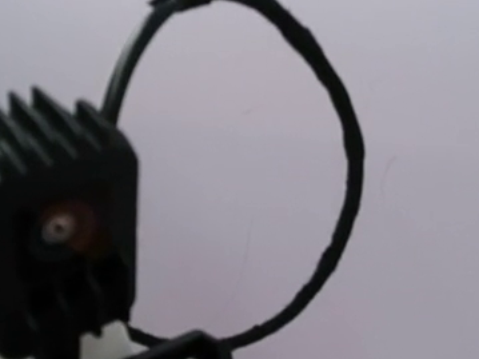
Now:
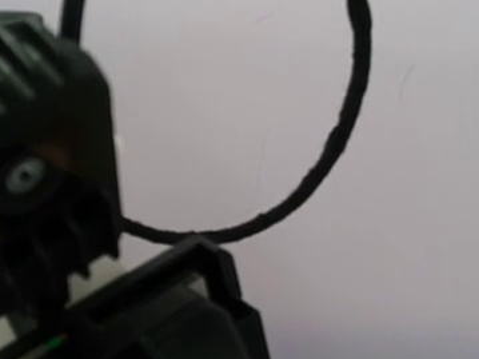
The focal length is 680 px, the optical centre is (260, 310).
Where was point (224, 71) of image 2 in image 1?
[214, 159]
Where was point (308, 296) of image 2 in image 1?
out of view
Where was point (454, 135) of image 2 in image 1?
[433, 223]
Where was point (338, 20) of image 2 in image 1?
[323, 113]
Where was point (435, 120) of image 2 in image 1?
[415, 209]
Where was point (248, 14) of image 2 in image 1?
[238, 105]
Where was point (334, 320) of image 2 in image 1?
out of view
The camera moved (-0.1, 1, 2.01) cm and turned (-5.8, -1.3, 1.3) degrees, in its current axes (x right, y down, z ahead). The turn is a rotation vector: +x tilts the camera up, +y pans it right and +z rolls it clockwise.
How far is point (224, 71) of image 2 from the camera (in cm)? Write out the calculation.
Match in image 1: (214, 159)
Lens distortion: too large to triangulate
Estimated depth ≈ 55.1 cm
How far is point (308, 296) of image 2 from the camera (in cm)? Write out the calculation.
Match in image 1: out of view, so can't triangulate
Estimated depth ≈ 69.8 cm
